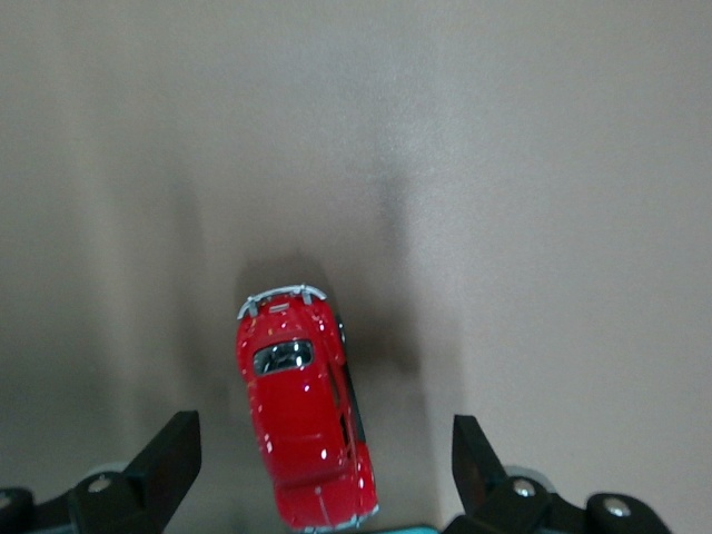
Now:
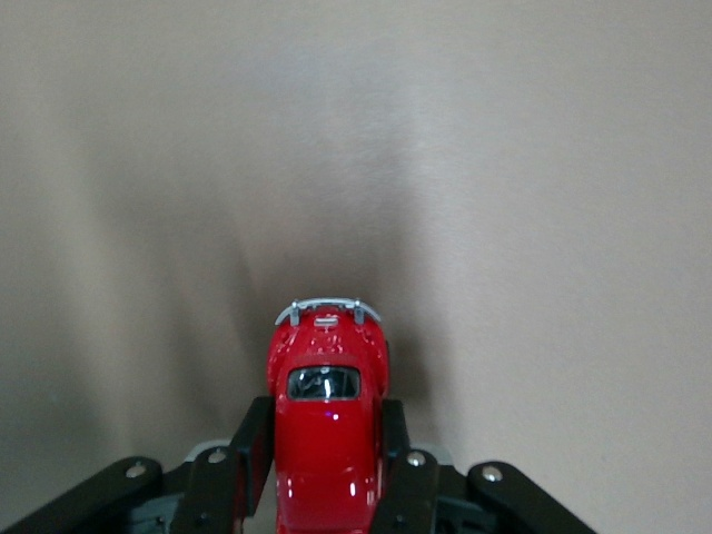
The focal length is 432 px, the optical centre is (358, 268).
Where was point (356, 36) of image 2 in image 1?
[380, 69]
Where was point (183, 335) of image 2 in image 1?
[209, 322]
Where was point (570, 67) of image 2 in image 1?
[564, 109]
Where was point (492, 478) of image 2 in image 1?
on the gripper
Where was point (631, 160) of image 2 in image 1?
[612, 194]
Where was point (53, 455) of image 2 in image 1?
[86, 422]
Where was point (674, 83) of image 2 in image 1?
[653, 130]
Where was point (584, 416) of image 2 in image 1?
[558, 415]
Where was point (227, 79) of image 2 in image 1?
[264, 100]
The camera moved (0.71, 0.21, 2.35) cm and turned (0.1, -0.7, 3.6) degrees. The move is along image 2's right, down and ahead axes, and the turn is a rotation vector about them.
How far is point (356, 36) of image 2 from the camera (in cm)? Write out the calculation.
Match in image 1: (380, 69)
Lens distortion: small
Corrected for the turn = (380, 69) rotated by (-0.1, 0.7, -3.6) degrees = (373, 69)
Parallax in y = 69 - 36 = 33 px
Pixels from centre = 69 - 268 = -199 px
Depth = (focal length · move down - pixels from centre · move ahead) / parallax = (432 · 0.21 - (-199) · 2.35) / 33 = (90.72 - (-467.65)) / 33 = 558.37 / 33 = 16.9 cm
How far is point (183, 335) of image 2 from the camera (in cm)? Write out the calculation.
Match in image 1: (209, 322)
Lens distortion: small
Corrected for the turn = (209, 322) rotated by (-0.1, 0.7, -3.6) degrees = (219, 332)
Parallax in x = 219 - 183 = 36 px
Pixels from centre = 219 - 358 = -139 px
Depth = (focal length · move right - pixels from centre · move ahead) / parallax = (432 · 0.71 - (-139) · 2.35) / 36 = (306.72 - (-326.65)) / 36 = 633.37 / 36 = 17.6 cm
